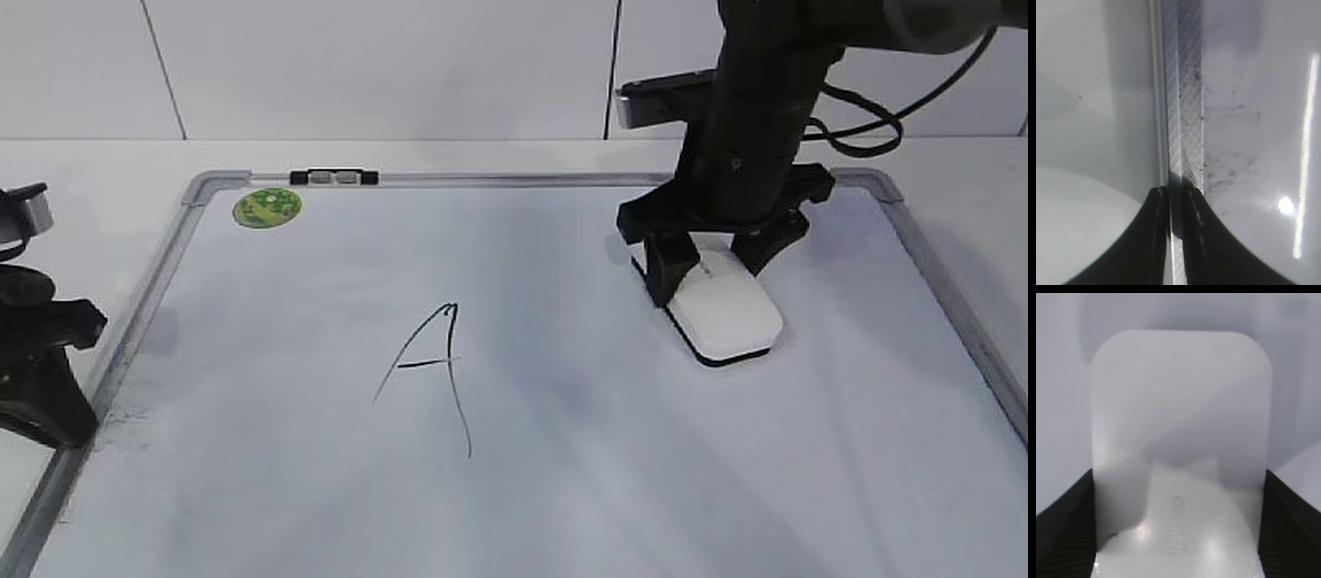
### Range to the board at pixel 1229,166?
12.0 cm

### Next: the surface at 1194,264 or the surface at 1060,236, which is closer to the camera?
the surface at 1194,264

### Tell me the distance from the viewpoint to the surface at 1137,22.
9.6 cm

